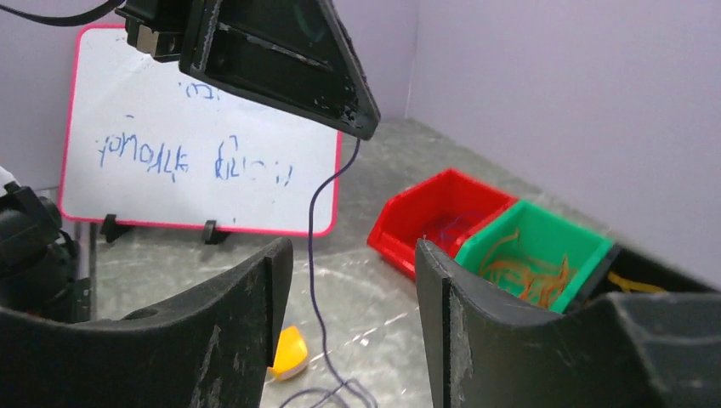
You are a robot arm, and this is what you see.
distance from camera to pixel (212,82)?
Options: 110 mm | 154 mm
154 mm
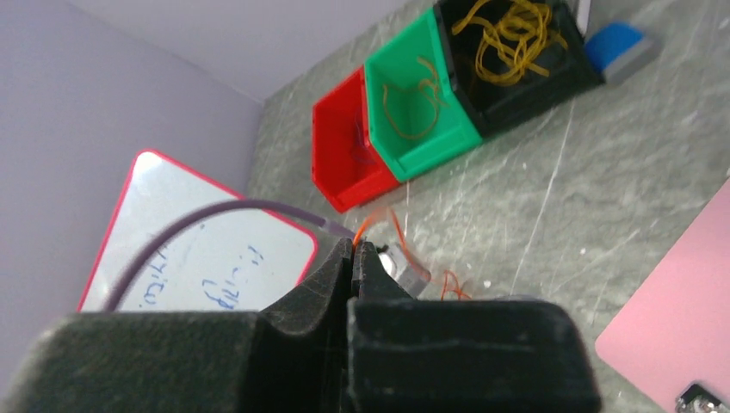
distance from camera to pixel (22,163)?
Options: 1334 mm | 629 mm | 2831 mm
629 mm
